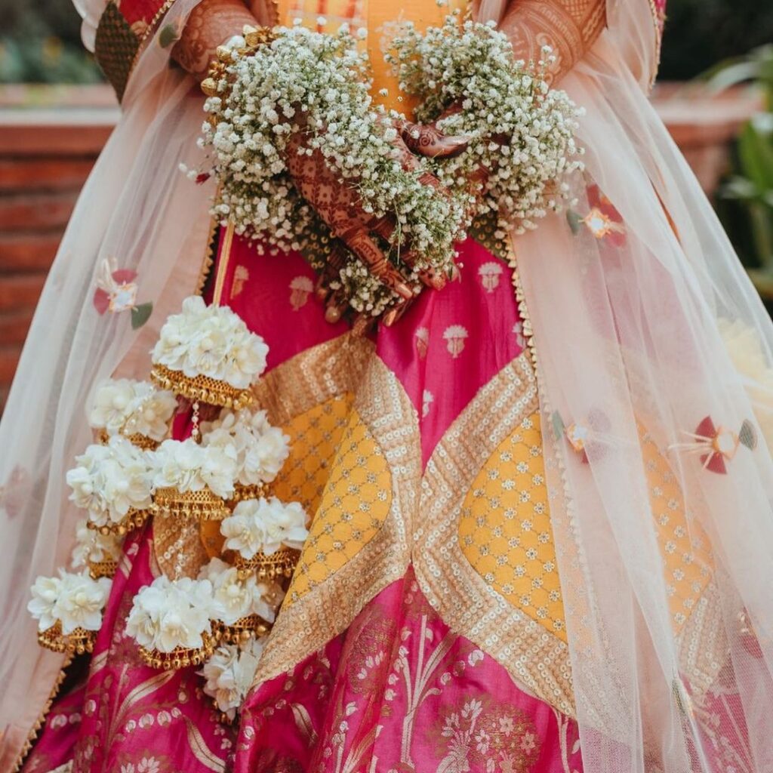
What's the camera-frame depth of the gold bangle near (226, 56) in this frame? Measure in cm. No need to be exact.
141
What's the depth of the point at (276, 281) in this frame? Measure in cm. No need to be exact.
148
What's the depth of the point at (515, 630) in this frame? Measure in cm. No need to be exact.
132
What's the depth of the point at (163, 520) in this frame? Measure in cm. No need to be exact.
143
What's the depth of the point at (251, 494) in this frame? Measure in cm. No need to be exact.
144
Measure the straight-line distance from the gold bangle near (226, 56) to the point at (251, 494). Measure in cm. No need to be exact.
36
